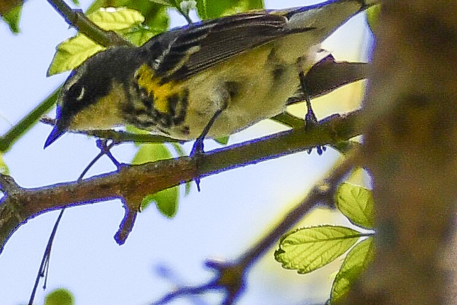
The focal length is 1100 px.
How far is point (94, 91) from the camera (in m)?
0.442
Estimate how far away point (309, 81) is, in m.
0.414
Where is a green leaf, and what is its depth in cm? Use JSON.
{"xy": [85, 44], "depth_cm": 36.0}
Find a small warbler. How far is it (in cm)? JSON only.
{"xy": [206, 71], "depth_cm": 41.2}
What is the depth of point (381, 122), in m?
0.180
